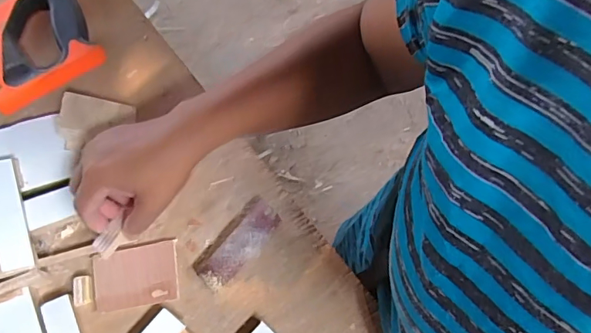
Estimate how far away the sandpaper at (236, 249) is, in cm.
45.1
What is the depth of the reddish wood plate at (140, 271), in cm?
44.5
